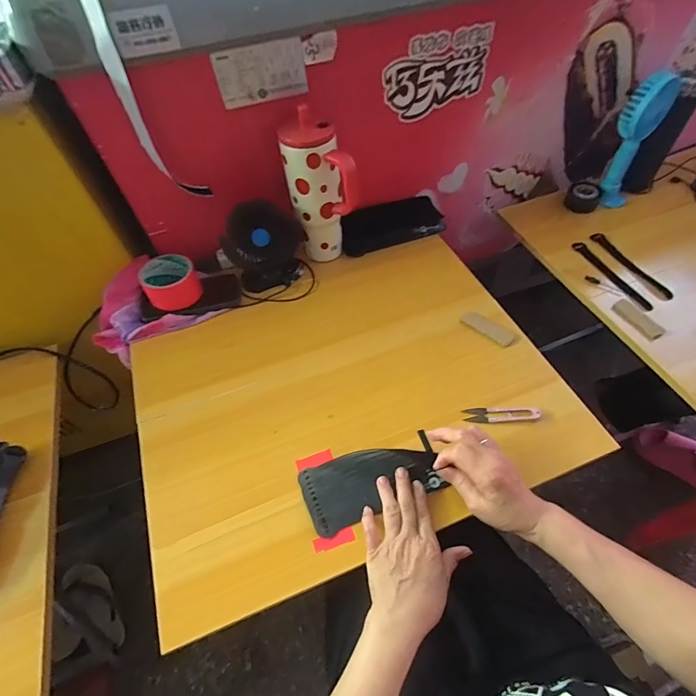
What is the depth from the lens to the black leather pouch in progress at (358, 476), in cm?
48.8
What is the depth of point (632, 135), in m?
0.714
